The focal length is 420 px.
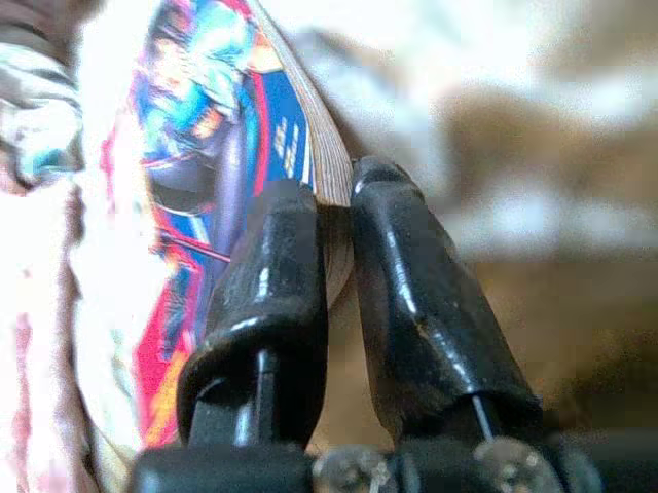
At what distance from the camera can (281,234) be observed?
0.209 feet

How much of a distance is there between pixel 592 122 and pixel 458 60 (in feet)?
0.127

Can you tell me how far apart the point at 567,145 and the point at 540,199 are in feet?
0.049

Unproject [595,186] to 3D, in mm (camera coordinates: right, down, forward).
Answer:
(70, -15, 105)

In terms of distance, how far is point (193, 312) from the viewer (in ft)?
0.546

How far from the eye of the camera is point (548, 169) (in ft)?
0.350

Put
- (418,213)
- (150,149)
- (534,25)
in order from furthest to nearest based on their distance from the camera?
1. (150,149)
2. (534,25)
3. (418,213)

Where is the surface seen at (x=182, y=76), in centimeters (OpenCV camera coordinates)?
(-6.4, -7.5, 18.2)

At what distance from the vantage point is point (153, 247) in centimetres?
19.8

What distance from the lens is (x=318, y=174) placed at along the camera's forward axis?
0.122 metres

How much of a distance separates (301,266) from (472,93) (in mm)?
81

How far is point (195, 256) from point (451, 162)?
4.08 inches

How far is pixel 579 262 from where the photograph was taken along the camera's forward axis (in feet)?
0.376

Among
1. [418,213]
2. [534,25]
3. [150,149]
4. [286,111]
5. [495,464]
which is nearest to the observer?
[495,464]

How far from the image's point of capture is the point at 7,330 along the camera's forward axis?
0.274 meters

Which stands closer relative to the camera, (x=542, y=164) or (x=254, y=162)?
(x=542, y=164)

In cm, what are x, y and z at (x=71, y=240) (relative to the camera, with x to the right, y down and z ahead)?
(-17.8, -0.2, 28.5)

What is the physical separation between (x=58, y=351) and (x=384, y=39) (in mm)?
255

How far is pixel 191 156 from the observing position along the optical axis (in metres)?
0.170

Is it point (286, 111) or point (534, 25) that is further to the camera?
point (286, 111)

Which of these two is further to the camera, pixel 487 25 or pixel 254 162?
pixel 254 162

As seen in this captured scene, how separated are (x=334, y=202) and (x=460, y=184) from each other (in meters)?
0.036

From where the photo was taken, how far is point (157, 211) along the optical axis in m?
0.193
